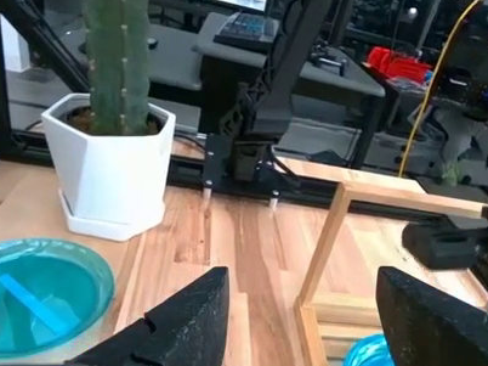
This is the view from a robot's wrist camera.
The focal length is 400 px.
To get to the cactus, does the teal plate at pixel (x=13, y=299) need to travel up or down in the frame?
up

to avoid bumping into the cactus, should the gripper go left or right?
right

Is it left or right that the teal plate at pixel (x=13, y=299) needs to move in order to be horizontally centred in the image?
right

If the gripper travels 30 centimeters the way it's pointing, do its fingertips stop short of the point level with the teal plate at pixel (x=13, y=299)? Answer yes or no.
no

